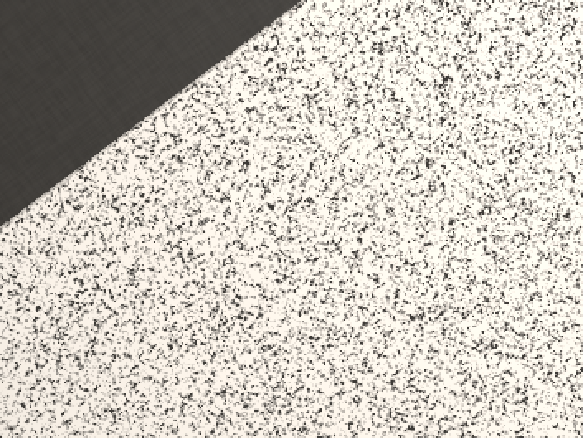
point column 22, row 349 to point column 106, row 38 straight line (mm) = 1038
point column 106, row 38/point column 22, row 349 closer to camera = point column 22, row 349
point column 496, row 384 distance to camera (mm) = 300
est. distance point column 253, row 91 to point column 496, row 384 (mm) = 185
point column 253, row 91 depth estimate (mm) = 315
